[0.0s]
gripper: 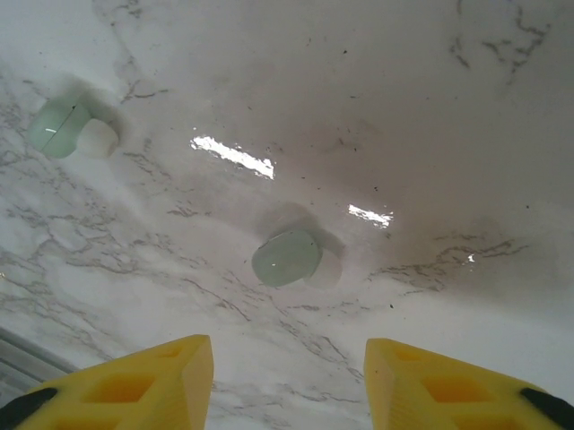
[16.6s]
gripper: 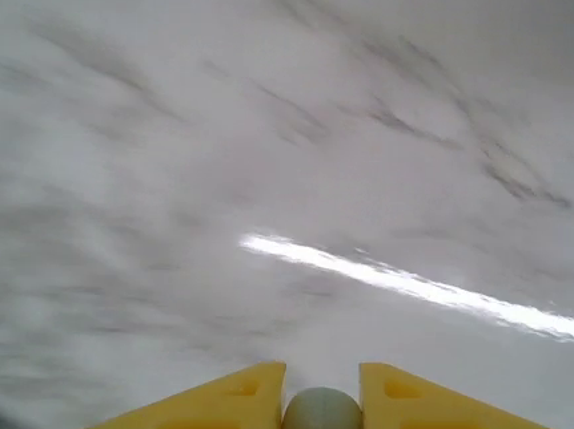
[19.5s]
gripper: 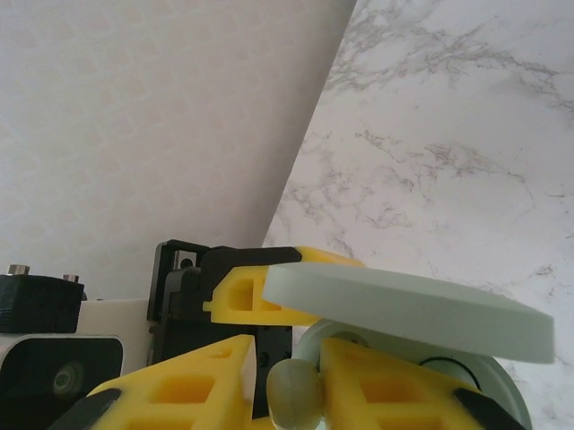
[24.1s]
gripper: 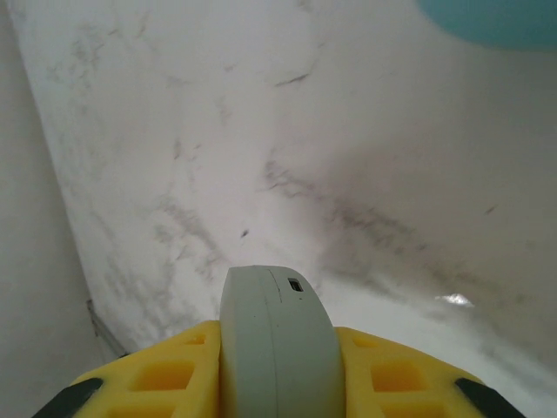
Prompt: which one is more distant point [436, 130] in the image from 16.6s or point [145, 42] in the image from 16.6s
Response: point [145, 42] in the image from 16.6s

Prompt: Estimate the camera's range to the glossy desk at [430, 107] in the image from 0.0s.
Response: about 8.3 cm

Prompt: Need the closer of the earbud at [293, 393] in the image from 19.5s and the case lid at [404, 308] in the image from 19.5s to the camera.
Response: the case lid

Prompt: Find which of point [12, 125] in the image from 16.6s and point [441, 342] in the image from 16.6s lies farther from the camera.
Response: point [12, 125] in the image from 16.6s

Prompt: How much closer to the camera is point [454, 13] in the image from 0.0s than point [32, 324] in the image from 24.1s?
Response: 53.1 cm

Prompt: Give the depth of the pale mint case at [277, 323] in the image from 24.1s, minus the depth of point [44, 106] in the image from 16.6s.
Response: -17.5 cm

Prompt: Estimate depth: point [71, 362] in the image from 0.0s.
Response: about 20.2 cm

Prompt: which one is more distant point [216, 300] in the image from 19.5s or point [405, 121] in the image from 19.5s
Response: point [405, 121] in the image from 19.5s

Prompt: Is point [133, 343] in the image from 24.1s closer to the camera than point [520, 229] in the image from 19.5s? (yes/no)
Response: no

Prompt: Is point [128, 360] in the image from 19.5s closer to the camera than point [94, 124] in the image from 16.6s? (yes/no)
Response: yes

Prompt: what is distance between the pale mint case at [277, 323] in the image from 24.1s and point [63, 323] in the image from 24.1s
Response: about 71.6 cm

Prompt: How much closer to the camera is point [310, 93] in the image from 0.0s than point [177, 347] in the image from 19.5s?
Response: 4.4 cm

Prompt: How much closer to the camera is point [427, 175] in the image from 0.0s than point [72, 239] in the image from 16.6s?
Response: 17.7 cm

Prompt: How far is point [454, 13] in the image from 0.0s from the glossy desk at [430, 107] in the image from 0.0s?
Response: about 1.9 cm

